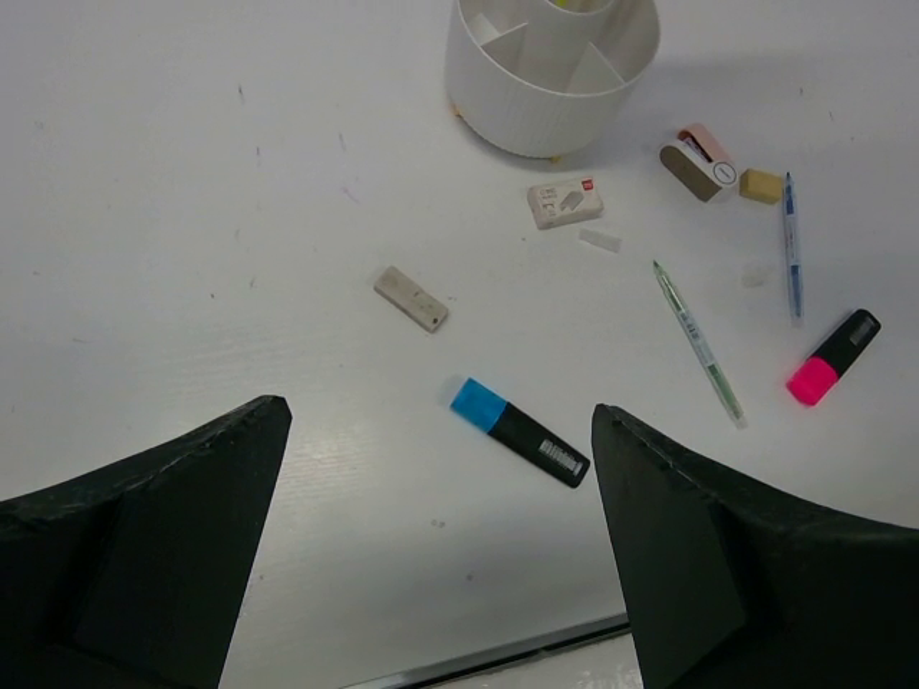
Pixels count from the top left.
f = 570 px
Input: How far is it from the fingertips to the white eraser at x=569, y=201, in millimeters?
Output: ~332 mm
